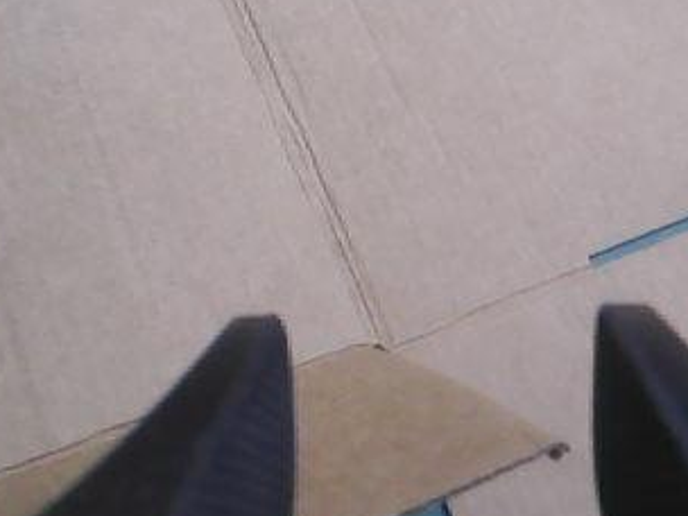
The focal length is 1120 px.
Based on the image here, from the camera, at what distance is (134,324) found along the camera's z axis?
26.7cm

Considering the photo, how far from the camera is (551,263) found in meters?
0.282

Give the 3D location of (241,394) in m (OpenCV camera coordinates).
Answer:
(-0.009, 0.012, 0.100)

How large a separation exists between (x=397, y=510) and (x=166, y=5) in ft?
0.549

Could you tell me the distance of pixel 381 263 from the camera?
27.8 centimetres

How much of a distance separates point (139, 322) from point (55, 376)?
2.1 centimetres

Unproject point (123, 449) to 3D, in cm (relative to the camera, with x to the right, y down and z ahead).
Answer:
(-1.7, 1.5, 9.4)

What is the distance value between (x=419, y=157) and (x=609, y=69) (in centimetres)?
6.3

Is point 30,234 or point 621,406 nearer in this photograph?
point 621,406

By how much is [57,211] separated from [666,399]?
0.205 meters

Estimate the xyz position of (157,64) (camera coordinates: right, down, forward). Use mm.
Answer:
(-49, -50, 292)

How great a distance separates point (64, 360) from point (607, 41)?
0.544 ft

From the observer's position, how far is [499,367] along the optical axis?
0.271m

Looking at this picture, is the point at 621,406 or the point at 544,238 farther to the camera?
the point at 544,238

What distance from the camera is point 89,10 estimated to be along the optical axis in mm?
296

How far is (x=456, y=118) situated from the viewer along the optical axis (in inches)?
11.60

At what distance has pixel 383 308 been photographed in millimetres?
274

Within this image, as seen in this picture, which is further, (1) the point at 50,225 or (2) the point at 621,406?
(1) the point at 50,225

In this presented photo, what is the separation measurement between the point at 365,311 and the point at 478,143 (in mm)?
56

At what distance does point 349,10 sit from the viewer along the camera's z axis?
0.997ft

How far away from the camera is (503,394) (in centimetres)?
26.9
